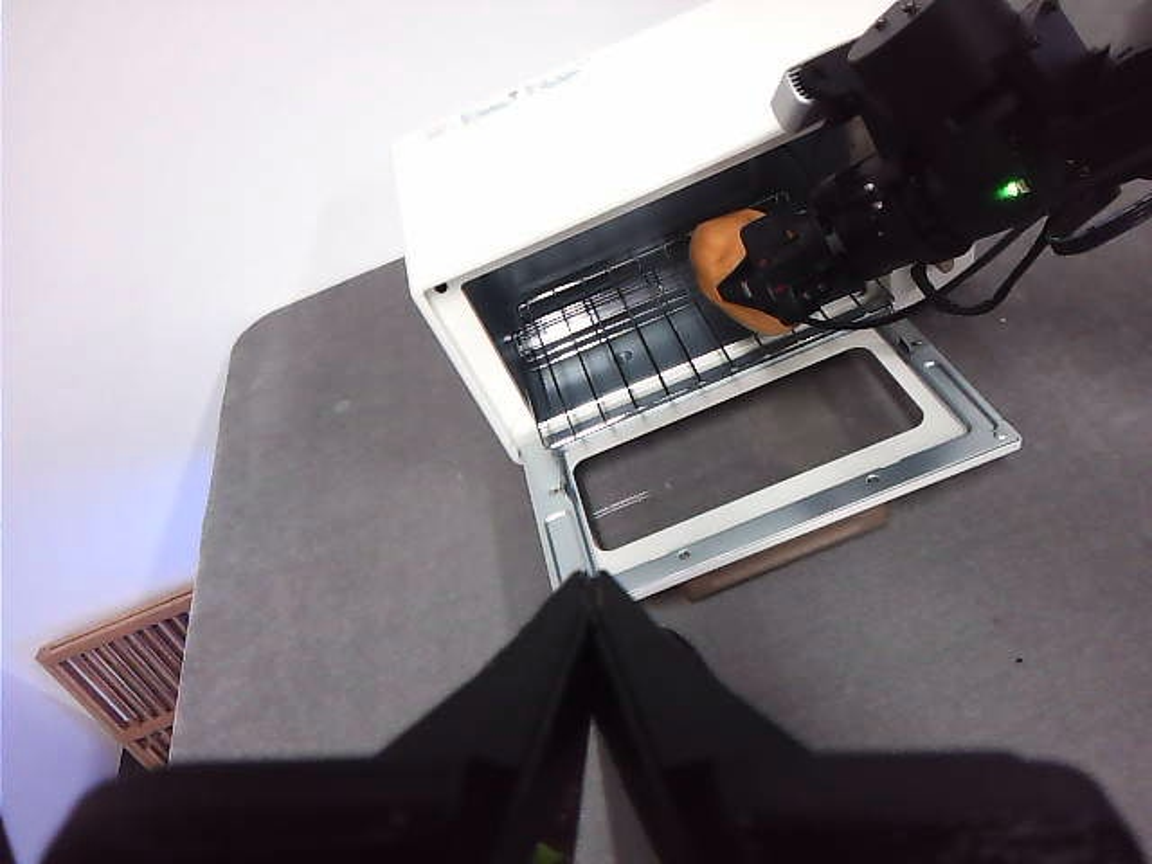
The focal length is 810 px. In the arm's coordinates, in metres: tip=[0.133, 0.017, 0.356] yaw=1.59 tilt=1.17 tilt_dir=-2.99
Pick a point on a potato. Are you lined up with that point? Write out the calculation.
Potato: pixel (724, 267)
Where the gripper would land if lowered straight down: below the image
Gap right in the image: about 0.027 m
Gap up in the image: about 0.382 m
Image right, in the arm's axes = (cos(yaw), sin(yaw)) = (cos(1.59), sin(1.59)) = (-0.019, 1.000)
Image up, in the arm's axes = (-sin(yaw), cos(yaw)) = (-1.000, -0.019)
Move = gap right * image right + gap up * image up = 0.027 * (-0.019, 1.000) + 0.382 * (-1.000, -0.019) = (-0.383, 0.020) m
Target = tip + move = (0.133, 0.017) + (-0.383, 0.020) = (-0.250, 0.037) m
Distance to move = sqrt((-0.383)^2 + 0.020^2) = 0.384 m
Lined up (within 0.02 m)? 0.384 >= 0.02, so no
